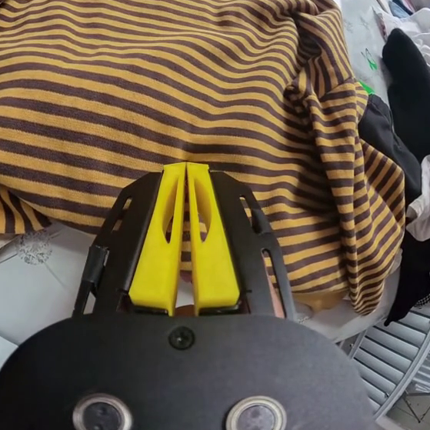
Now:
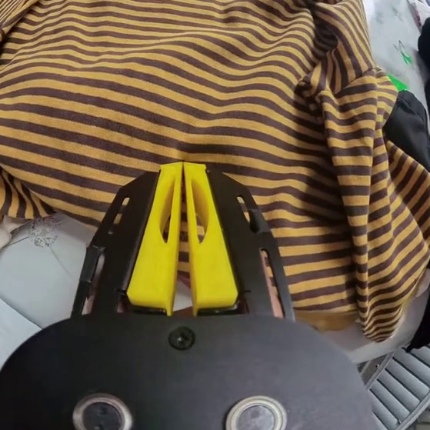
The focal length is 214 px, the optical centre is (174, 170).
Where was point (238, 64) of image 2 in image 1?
[234, 67]
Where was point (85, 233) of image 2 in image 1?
[84, 244]
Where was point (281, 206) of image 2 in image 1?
[279, 200]
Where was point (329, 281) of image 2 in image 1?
[324, 264]
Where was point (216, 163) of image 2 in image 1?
[219, 163]
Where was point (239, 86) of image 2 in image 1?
[236, 88]
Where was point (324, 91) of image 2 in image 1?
[311, 96]
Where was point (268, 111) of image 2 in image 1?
[263, 112]
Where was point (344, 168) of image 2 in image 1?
[331, 163]
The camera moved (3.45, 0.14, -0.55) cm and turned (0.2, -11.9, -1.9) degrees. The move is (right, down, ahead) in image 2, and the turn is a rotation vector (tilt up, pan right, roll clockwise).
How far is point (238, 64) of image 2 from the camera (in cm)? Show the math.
Same point in image 1: (234, 67)
Lens distortion: too large to triangulate
Depth ≈ 15.9 cm
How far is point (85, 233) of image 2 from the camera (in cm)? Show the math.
Same point in image 1: (84, 244)
Lens distortion: too large to triangulate
Depth ≈ 15.3 cm
